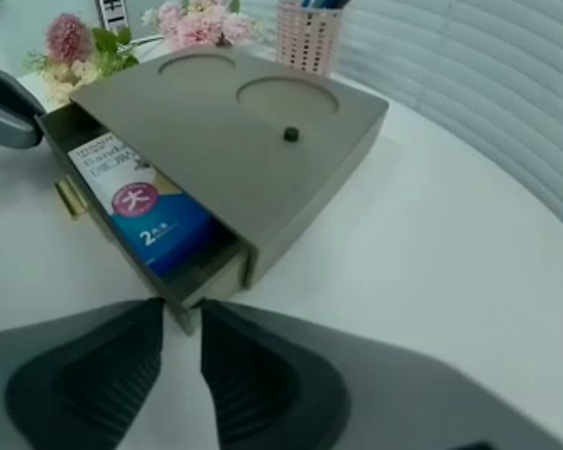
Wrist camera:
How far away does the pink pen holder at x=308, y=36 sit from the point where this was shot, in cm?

26.4 centimeters

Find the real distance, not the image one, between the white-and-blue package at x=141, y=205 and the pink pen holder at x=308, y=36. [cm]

28.0 centimeters

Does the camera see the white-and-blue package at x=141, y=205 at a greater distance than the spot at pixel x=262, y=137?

no

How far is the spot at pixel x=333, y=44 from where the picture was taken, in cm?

28.5 centimeters

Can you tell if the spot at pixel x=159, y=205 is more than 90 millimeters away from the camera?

yes

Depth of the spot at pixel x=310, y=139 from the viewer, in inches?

6.3 inches

